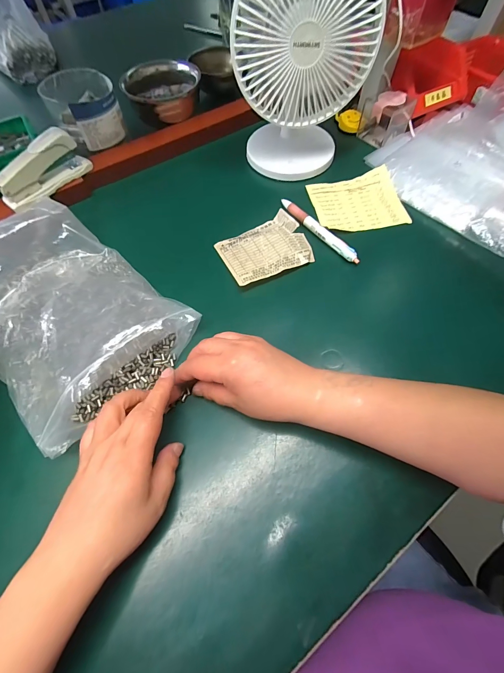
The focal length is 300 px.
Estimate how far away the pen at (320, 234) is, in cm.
40.0
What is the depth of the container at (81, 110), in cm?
46.3
